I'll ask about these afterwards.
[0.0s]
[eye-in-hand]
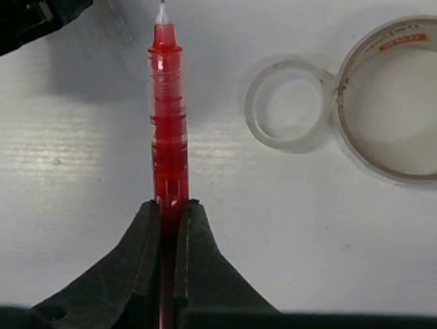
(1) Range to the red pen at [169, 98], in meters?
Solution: It's about 0.132 m away.
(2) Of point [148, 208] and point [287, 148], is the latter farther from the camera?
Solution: Yes.
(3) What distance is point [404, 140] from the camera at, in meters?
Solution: 0.306 m.
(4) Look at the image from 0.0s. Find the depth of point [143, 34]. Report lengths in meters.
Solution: Estimated at 0.334 m.
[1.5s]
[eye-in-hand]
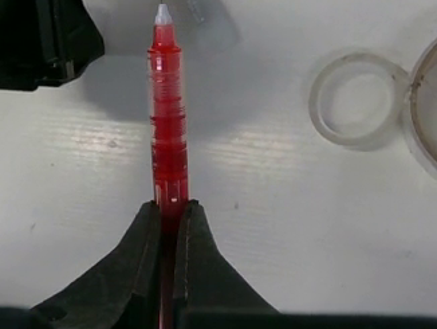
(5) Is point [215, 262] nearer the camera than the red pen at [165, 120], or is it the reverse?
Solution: Point [215, 262].
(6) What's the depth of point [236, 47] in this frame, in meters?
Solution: That's 0.326 m.
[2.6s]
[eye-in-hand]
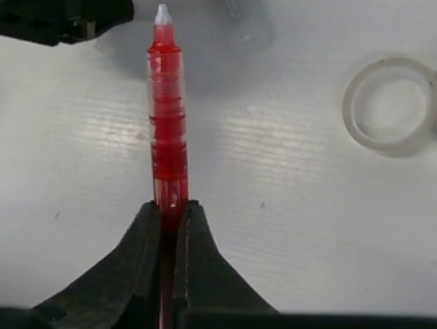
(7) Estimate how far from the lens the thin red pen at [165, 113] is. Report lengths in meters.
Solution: Somewhere near 0.132 m.
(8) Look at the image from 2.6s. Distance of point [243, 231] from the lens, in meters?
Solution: Looks like 0.324 m.
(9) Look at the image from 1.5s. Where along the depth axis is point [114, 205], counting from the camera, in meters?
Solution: Depth: 0.343 m.
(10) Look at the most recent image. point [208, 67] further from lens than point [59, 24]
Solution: Yes.
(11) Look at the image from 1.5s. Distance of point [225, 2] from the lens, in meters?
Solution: 0.329 m or so.
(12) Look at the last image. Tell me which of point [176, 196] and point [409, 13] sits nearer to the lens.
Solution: point [176, 196]
